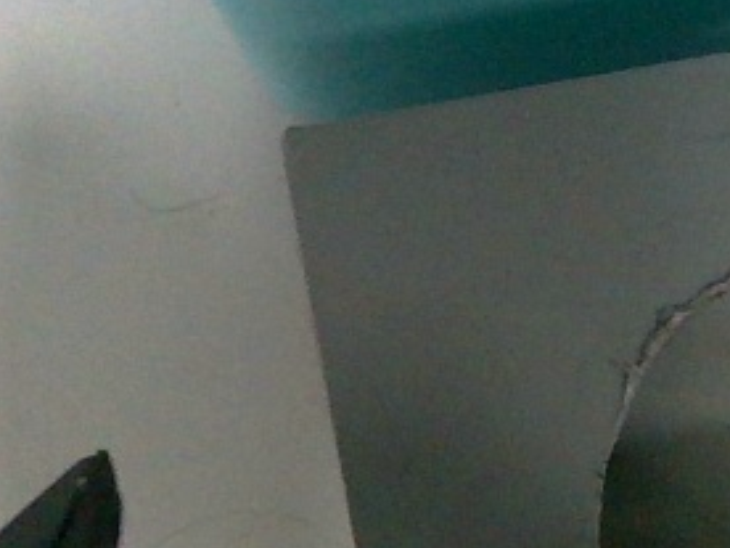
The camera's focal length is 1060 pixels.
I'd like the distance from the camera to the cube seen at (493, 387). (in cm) 9.0 centimeters
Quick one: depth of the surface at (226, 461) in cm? 16.8 centimeters
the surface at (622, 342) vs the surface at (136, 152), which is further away The surface at (136, 152)
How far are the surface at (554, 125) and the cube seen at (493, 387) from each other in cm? 2.4 centimeters
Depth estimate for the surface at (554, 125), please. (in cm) 9.3 centimeters
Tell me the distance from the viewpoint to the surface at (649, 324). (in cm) 9.1 centimeters
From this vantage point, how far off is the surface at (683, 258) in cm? 9.2 centimeters
